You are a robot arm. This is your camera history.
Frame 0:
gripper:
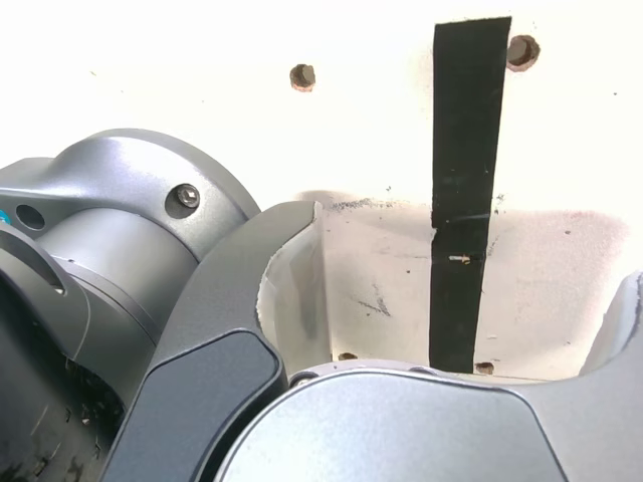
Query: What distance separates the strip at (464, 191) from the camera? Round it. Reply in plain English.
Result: Somewhere near 0.14 meters.
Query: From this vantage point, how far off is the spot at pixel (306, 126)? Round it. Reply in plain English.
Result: Estimated at 0.13 meters.
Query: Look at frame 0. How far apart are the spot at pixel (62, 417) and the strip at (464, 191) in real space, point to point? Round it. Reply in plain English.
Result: About 0.14 meters.
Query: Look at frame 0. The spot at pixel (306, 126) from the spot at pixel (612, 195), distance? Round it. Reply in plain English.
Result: About 0.10 meters, straight-line.
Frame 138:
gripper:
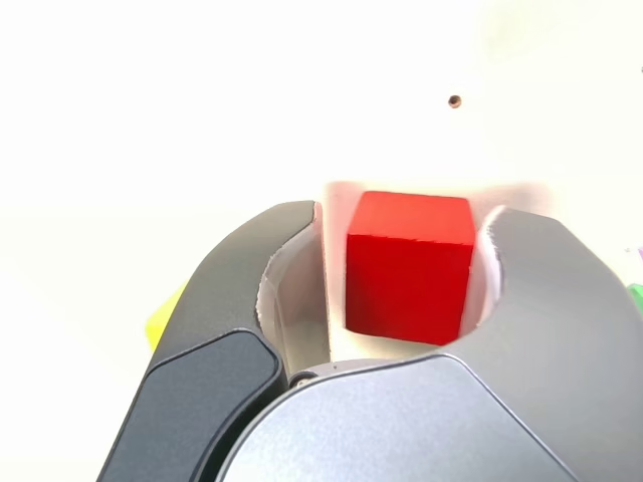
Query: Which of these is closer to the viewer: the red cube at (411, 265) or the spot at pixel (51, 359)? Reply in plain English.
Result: It's the red cube at (411, 265).
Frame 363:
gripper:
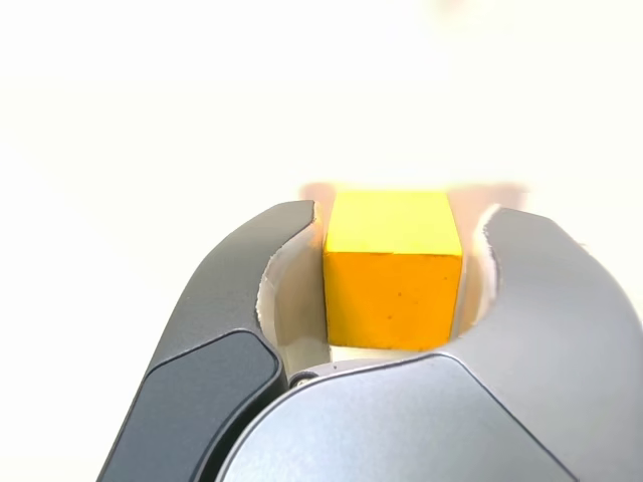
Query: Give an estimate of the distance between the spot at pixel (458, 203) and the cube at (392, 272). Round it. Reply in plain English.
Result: Around 0.05 meters, point to point.
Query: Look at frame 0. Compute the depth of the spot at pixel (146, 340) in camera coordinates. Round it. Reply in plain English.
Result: It's about 0.12 meters away.
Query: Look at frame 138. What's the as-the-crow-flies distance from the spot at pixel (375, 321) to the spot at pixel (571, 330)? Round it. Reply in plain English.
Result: 0.07 meters
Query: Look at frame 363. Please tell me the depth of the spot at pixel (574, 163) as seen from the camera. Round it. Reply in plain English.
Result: Estimated at 0.13 meters.
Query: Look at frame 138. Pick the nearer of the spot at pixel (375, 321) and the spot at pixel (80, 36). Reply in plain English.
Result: The spot at pixel (375, 321) is nearer.
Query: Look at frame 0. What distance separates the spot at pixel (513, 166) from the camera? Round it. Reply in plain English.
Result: The depth is 0.13 meters.
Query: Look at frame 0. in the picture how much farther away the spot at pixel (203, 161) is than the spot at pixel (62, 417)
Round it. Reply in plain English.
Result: Looks like 0.05 meters.
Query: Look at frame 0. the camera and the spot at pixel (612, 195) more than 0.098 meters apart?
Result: Yes
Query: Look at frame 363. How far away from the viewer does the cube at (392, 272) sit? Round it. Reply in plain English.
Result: About 0.11 meters.
